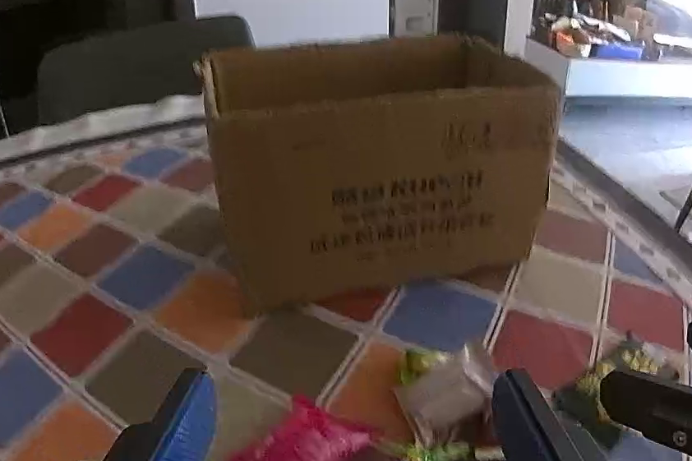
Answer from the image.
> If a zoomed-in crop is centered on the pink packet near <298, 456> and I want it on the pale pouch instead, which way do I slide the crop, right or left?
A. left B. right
B
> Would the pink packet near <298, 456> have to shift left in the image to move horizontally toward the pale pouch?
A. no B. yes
A
